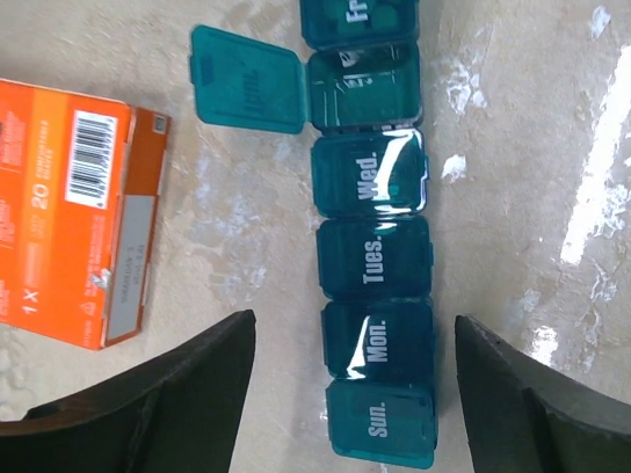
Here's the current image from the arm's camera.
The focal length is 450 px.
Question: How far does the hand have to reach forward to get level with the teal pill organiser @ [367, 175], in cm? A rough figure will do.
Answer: About 4 centimetres.

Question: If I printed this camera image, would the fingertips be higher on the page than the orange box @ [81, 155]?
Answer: No.

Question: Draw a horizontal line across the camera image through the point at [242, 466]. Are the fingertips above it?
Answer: Yes.

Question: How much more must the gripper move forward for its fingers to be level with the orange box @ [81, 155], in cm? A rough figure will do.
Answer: About 6 centimetres.

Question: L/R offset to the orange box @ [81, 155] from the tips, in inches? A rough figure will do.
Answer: Left 4 inches.

